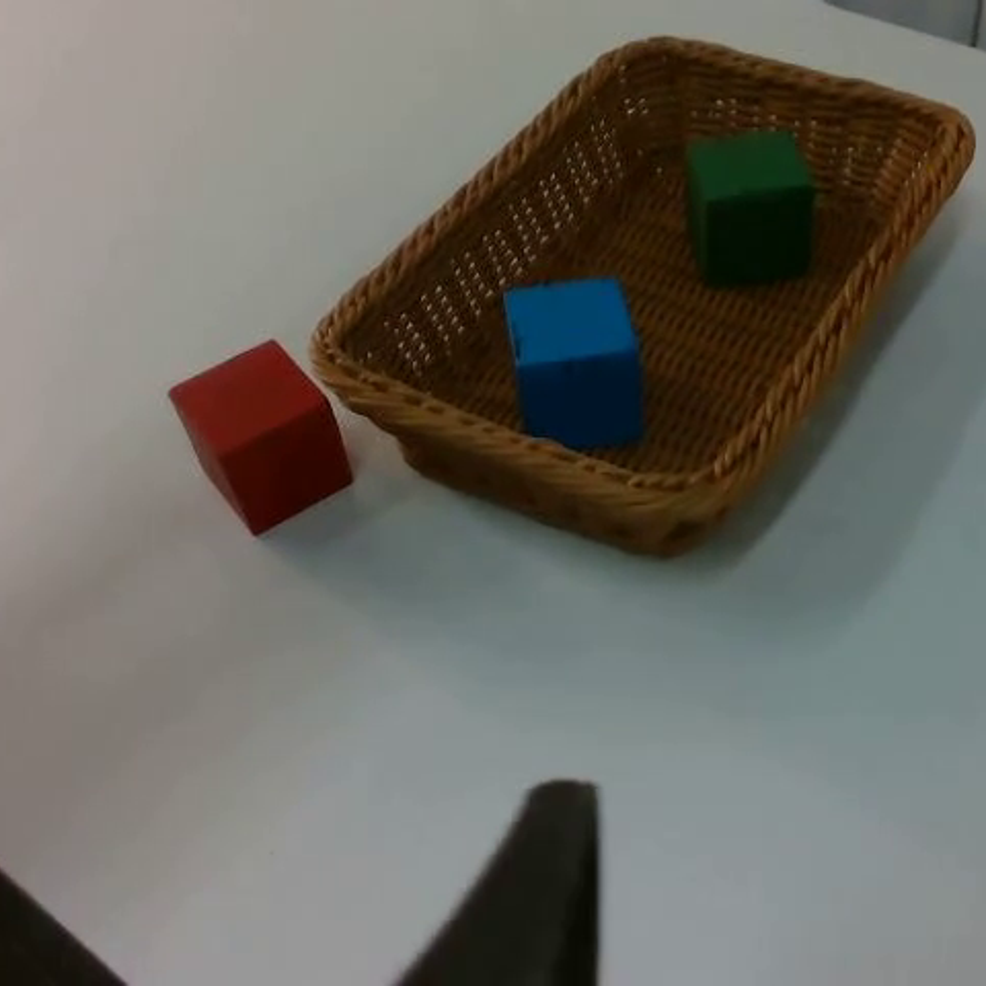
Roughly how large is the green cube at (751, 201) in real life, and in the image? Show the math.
Physical span ≈ 6.7 cm
Endpoints: (749, 134), (754, 282)
Apparent span = √((754 − 749)² + (282 − 134)²) = 148 px
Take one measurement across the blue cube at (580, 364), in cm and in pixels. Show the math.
Physical span ≈ 4.8 cm
Endpoints: (517, 374), (637, 355)
Apparent span = √((637 − 517)² + (374 − 355)²) = 121 px
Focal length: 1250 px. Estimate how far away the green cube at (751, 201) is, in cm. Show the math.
Distance = focal length × physical span / apparent span = 1250 × 6.7 / 148 = 56.6 cm
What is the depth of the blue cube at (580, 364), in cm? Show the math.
Distance = focal length × physical span / apparent span = 1250 × 4.8 / 121 = 49.6 cm
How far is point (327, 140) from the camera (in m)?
0.716
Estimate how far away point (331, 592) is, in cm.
49.9
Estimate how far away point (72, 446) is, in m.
0.561
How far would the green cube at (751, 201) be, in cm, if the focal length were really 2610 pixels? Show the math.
Distance = focal length × physical span / apparent span = 2610 × 6.7 / 148 = 118.2 cm
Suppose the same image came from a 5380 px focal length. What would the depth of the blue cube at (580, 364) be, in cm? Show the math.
Distance = focal length × physical span / apparent span = 5380 × 4.8 / 121 = 213.4 cm
